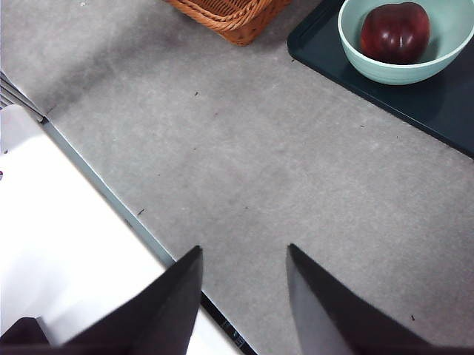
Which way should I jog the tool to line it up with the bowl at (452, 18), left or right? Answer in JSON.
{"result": "right"}
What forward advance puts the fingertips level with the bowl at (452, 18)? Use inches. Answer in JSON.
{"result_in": 9.7}
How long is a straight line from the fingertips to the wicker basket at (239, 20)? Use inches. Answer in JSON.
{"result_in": 11.8}
